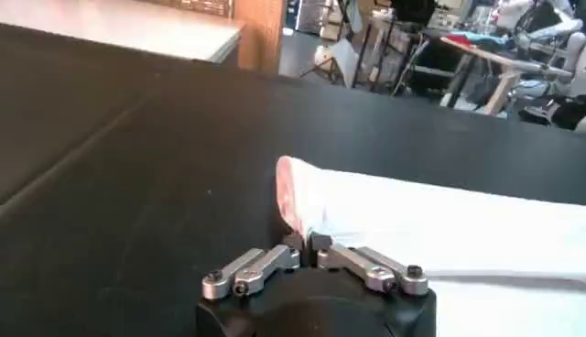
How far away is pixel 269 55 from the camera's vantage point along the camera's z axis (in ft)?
3.301

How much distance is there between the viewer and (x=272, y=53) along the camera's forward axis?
0.995m

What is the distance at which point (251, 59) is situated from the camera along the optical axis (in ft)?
3.486
